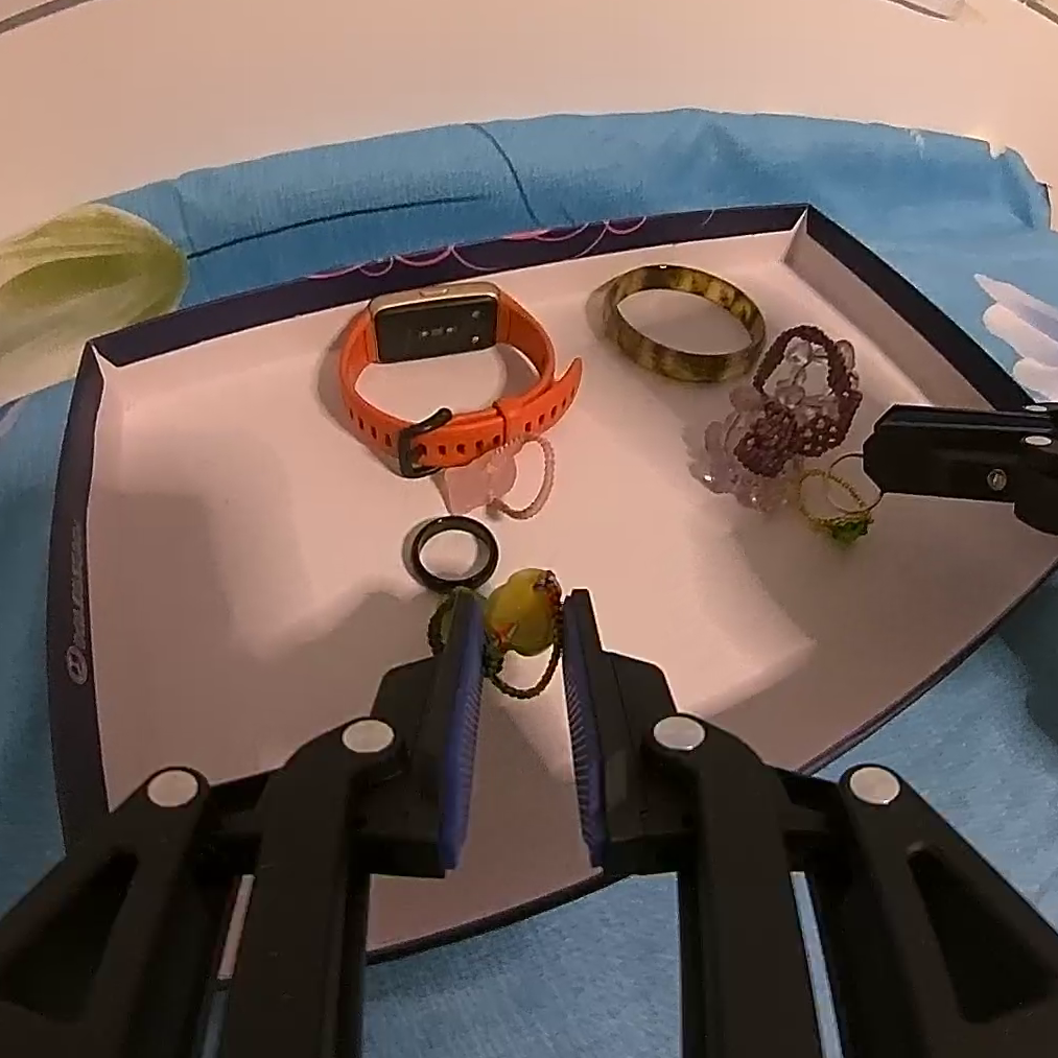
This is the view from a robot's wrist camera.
Operator: left or right: which way does the orange watch go to reach the jewelry tray located at [236, 597]?
Robot: left
Operator: Going by the picture alone, is the orange watch up or down from the jewelry tray located at [236, 597]? One word.
Robot: up
Operator: Is the orange watch slimmer than 0.03 m?
Robot: no
